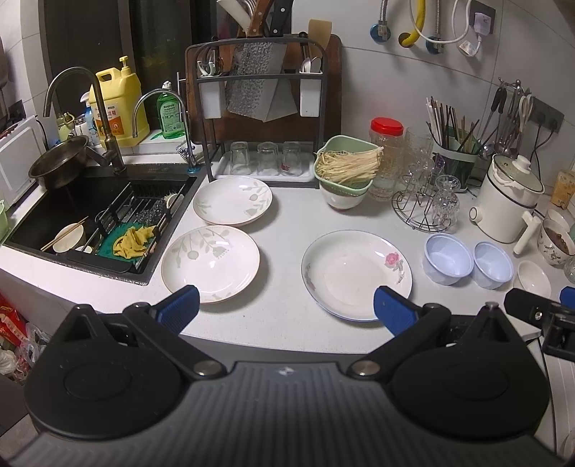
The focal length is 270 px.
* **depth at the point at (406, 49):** 55.7 cm
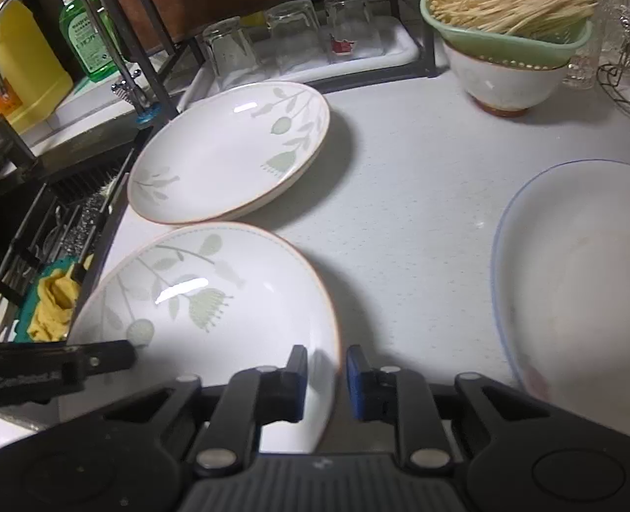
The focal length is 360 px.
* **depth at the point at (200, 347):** 21.6 cm
